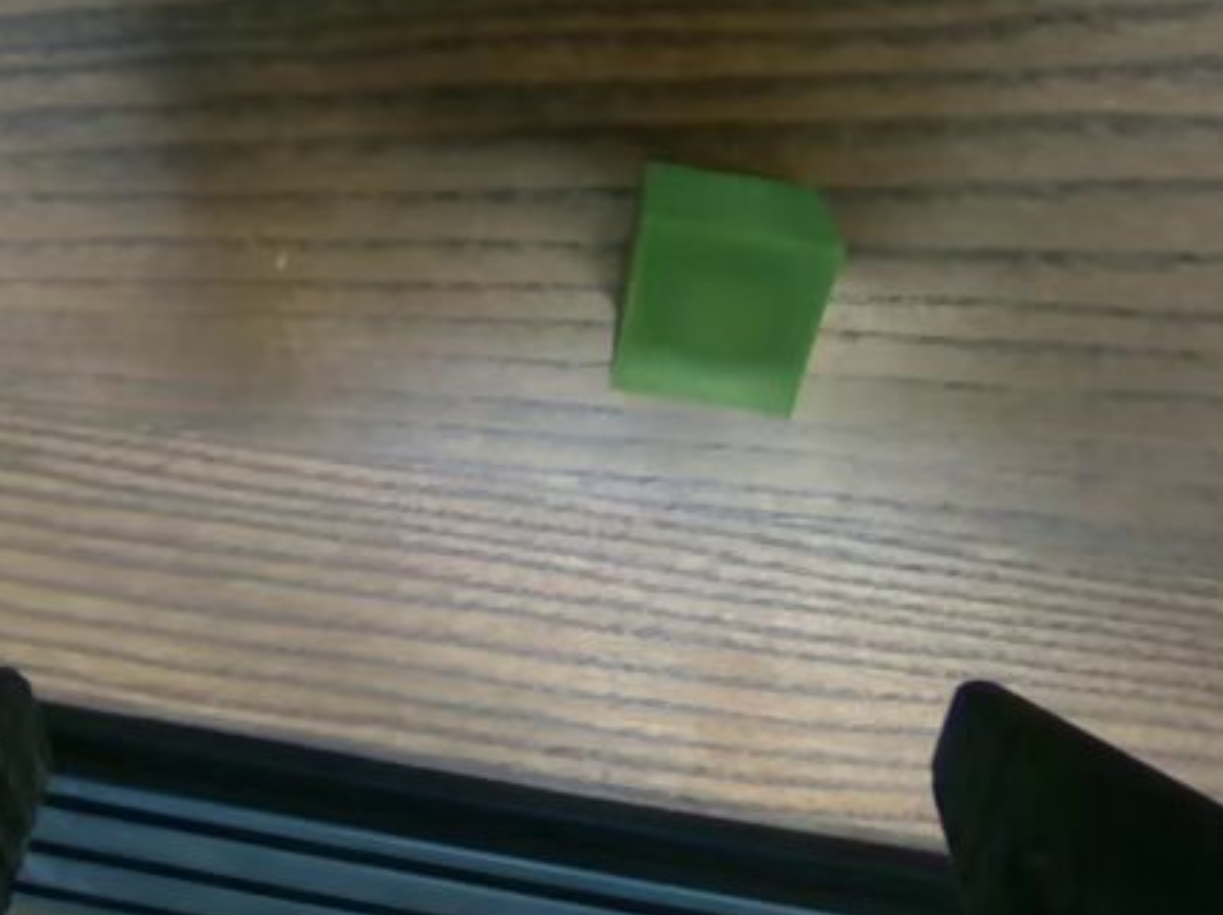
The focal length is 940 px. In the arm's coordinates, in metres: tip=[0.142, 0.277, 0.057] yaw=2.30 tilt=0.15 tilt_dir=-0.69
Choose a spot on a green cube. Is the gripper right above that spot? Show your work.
Green cube: pixel (736, 246)
Going straight down, the gripper lands at: (557, 400)
Offset right in the picture ≈ 0.023 m
Offset up in the picture ≈ 0.038 m
Picture right, in the arm's axes = (cos(yaw), sin(yaw)) = (cos(2.30), sin(2.30)) = (-0.666, 0.746)
Picture up, in the arm's axes = (-sin(yaw), cos(yaw)) = (-0.746, -0.666)
Move = offset right × picture right + offset up × picture up = 0.023 × (-0.666, 0.746) + 0.038 × (-0.746, -0.666) = (-0.044, -0.008) m
Goal = tip + move = (0.142, 0.277) + (-0.044, -0.008) = (0.098, 0.269) m
Length of the move = √((-0.044)² + (-0.008)²) = 0.045 m
Lined up (within 0.02 m)? 0.045 ≥ 0.02, so no
